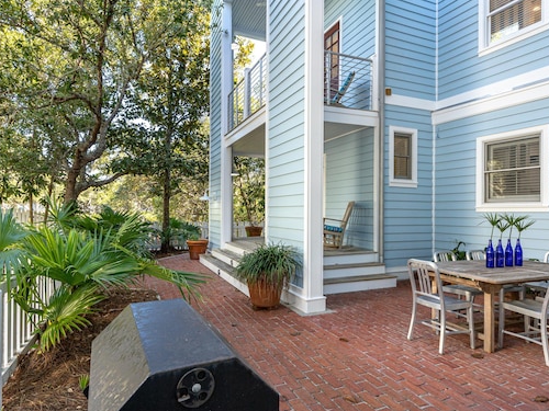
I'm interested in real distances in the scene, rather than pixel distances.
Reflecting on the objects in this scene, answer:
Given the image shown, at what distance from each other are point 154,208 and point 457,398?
62.8 ft

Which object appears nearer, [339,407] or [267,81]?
[339,407]

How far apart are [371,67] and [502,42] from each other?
226 cm

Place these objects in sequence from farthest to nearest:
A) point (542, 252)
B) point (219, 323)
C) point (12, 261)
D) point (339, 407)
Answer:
point (542, 252) > point (219, 323) > point (339, 407) > point (12, 261)

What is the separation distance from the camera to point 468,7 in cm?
702

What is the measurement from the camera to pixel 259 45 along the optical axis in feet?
53.6

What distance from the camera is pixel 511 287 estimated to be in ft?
14.8

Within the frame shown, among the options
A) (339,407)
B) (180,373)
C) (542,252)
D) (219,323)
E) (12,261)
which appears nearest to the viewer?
(180,373)

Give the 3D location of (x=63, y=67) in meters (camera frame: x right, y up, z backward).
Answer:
(-4.93, 3.22, -7.90)

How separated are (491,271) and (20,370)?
4.73 m

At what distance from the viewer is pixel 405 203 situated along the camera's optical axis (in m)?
7.27

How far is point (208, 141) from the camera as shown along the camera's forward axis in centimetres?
1359

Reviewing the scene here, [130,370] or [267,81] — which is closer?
[130,370]

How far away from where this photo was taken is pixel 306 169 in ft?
16.8

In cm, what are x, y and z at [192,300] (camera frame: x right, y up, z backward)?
(-139, -162, -571)

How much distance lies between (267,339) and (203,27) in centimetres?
1122

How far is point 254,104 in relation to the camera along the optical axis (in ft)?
51.2

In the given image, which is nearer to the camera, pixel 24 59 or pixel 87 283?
pixel 87 283

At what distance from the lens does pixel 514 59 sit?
627 cm

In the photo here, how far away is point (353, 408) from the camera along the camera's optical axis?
2617mm

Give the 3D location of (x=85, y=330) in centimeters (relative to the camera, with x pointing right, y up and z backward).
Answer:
(-182, -120, -320)

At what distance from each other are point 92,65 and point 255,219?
36.1ft

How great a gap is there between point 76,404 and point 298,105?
15.3 feet
